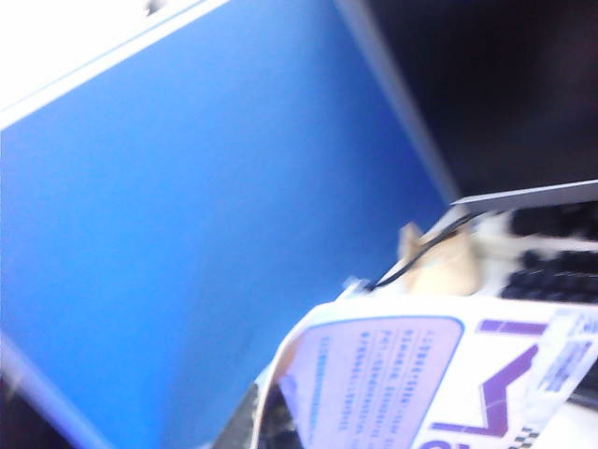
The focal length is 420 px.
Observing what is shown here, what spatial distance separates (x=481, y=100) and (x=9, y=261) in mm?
455

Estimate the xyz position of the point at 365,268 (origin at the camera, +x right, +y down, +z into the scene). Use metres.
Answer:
(0.090, 0.067, 0.622)

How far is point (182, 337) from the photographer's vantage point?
1.674 feet

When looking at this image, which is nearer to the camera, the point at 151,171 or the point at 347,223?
the point at 151,171

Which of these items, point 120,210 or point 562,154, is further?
point 120,210

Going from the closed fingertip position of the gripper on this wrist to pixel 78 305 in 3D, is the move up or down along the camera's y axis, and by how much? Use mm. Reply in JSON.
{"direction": "down", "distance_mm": 51}

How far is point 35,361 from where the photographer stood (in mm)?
441

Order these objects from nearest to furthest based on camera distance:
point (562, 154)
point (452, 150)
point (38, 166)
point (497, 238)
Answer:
point (562, 154)
point (452, 150)
point (38, 166)
point (497, 238)

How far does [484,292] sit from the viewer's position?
485 millimetres

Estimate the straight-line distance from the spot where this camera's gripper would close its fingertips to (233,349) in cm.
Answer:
46.8

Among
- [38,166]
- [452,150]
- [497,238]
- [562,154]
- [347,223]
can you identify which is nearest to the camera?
[562,154]

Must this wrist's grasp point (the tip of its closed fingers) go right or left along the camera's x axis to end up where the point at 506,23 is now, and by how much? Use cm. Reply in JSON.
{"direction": "right", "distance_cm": 13.3}

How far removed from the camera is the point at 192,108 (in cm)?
49.2

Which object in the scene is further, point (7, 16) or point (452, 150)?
point (7, 16)

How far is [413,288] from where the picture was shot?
1.734 feet

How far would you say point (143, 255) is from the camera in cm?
48.3

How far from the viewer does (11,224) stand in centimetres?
42.4

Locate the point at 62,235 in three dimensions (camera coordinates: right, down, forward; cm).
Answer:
(-25.2, 1.3, 44.5)

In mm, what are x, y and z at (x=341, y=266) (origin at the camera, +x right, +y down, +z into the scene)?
(53, 61, 602)

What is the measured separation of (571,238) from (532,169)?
162 mm

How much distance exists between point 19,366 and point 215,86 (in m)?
0.366

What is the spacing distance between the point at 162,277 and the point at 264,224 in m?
0.139

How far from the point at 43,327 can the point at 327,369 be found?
443 millimetres

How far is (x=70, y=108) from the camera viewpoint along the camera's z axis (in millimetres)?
441

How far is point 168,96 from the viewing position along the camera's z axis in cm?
48.0

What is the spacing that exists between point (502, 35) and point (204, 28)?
0.342 meters

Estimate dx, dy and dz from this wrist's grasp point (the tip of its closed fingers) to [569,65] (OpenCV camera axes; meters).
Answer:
(0.167, -0.131, 0.159)
